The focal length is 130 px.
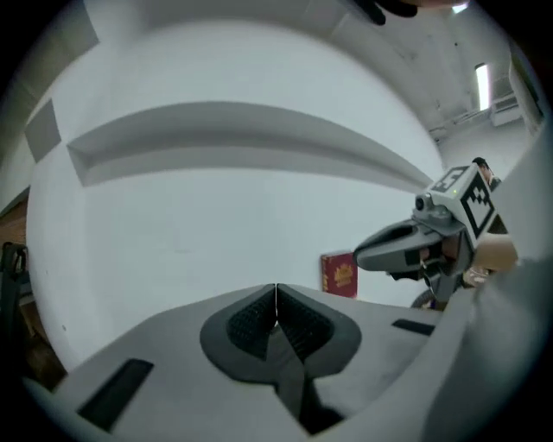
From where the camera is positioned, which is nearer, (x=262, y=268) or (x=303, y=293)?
(x=303, y=293)

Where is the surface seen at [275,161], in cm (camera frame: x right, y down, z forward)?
(-0.5, -25.1, 51.1)

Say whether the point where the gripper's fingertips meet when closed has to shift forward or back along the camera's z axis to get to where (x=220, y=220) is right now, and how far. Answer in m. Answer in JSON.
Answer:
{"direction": "forward", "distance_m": 0.325}

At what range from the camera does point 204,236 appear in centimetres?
41.3

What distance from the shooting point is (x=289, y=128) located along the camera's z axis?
463 millimetres

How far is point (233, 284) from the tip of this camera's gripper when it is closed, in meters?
0.390

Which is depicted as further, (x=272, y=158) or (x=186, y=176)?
(x=272, y=158)

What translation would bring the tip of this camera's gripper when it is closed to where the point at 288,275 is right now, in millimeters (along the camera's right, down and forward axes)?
(38, 158, 374)

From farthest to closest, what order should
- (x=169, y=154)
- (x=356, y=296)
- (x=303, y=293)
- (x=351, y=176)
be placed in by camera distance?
(x=351, y=176), (x=356, y=296), (x=169, y=154), (x=303, y=293)

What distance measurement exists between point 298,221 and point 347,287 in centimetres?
36.8

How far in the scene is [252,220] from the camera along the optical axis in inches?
18.36

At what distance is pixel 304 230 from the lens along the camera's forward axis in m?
0.523

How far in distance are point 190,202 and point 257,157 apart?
0.304 m

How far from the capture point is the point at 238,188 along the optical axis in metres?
0.462

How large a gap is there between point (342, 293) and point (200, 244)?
60.5 centimetres

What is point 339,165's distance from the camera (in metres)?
0.616

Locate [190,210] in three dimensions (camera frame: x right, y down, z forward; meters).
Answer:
(-0.298, -0.039, 0.407)

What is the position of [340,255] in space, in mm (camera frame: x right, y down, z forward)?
(271, 142, 507)

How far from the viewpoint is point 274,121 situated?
1.381ft

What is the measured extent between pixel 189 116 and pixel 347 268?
0.848 metres

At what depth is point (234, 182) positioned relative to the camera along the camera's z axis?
1.505 feet

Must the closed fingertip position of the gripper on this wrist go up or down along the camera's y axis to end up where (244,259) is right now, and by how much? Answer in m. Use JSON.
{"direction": "down", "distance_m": 0.081}

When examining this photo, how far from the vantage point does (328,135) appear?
1.648 feet

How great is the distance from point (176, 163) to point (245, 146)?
0.910 feet

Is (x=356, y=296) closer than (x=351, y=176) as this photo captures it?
Yes

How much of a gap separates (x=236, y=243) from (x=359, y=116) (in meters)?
0.821

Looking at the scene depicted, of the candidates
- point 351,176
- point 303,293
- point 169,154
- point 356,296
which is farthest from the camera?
point 351,176
